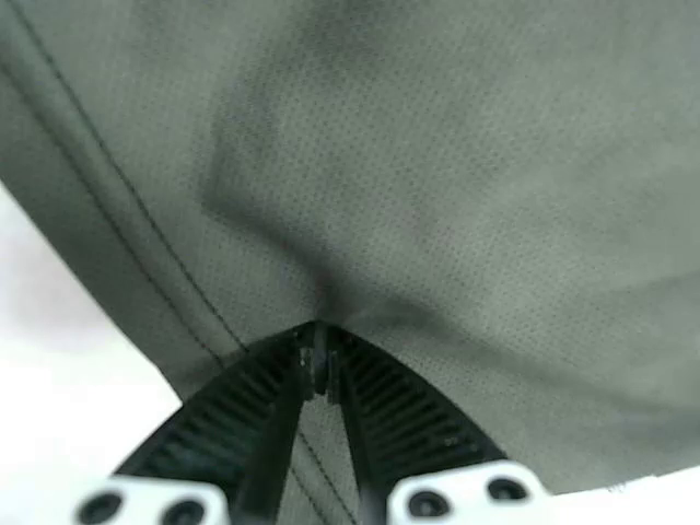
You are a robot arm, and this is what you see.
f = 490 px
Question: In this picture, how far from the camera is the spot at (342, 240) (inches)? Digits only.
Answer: 4.4

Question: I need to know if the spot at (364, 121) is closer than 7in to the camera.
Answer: yes

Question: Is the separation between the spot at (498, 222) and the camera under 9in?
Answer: yes

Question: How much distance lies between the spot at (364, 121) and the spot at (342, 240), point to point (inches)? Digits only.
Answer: 1.0

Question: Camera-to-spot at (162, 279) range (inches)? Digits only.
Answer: 4.7

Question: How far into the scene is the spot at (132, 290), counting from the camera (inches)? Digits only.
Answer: 4.7

